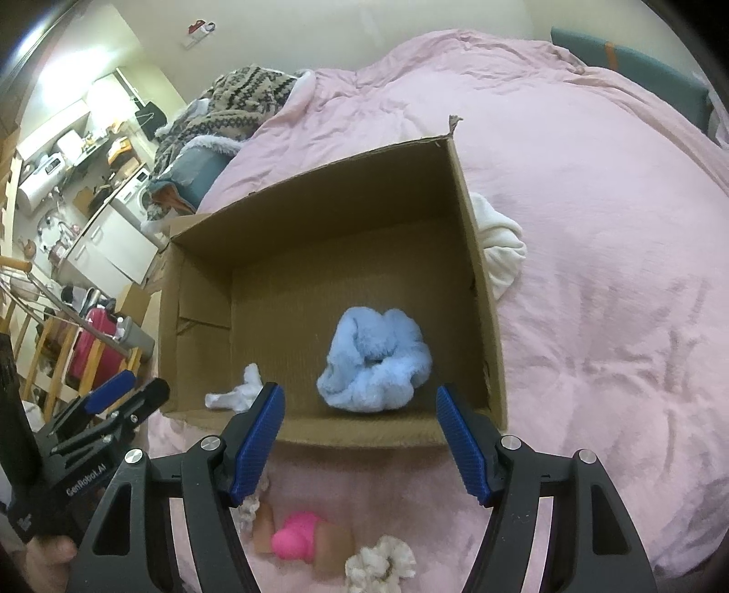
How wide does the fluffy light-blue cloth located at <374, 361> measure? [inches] 2.9 in
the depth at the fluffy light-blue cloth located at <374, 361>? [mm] 204 mm
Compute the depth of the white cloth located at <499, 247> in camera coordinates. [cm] 23.1 cm
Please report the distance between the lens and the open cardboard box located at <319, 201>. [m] 0.218 m
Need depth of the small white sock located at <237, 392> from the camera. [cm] 25.4 cm
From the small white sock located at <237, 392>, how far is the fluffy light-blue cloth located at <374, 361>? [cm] 14.9 cm
